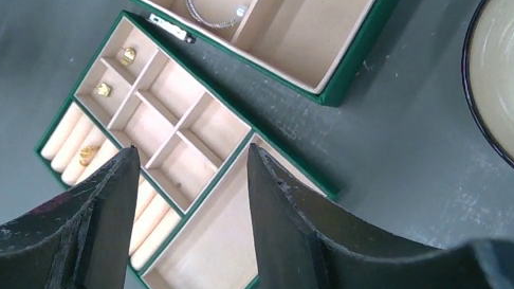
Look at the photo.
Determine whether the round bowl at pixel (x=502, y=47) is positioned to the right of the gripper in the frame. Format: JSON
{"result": true}
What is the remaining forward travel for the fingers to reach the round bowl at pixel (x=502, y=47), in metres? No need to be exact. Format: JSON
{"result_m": 0.07}
